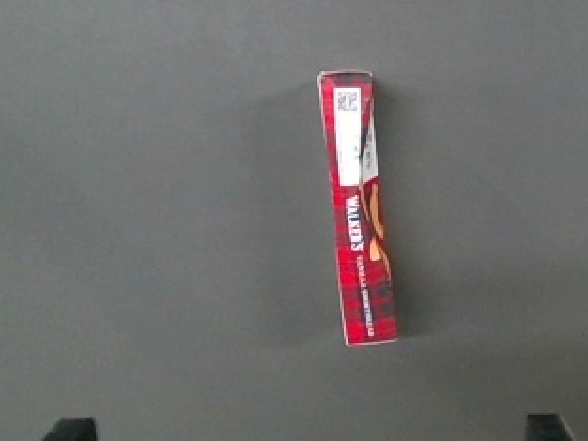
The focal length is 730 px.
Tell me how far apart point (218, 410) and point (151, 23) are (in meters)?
0.356

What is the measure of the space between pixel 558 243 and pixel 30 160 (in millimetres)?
479

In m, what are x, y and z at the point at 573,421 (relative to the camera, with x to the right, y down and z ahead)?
(0.261, 0.187, 0.665)

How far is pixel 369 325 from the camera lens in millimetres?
562

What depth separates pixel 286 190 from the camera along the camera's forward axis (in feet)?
2.147

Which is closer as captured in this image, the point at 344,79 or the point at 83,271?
the point at 344,79

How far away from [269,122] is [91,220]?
18.4 cm

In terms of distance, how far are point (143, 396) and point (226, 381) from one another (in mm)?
78

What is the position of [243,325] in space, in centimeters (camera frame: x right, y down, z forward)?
(-4.5, 9.5, 67.7)

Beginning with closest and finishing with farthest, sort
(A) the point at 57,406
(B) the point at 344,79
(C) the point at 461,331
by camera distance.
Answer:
(B) the point at 344,79 → (C) the point at 461,331 → (A) the point at 57,406

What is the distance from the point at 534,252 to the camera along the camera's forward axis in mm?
644

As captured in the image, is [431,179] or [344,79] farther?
[431,179]

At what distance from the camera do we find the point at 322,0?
0.625m

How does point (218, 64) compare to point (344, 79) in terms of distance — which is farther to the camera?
point (218, 64)

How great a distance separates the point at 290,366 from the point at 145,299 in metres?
0.146

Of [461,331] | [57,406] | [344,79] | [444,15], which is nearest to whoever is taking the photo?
[344,79]

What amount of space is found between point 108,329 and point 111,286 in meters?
0.041

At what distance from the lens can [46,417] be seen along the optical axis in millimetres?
707

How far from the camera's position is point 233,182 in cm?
65.7

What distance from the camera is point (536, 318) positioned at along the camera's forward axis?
2.142 ft

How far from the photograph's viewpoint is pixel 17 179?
2.208ft

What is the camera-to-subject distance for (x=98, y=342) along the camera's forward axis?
0.691m

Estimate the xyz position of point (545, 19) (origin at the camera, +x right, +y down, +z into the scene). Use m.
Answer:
(0.219, -0.175, 0.611)
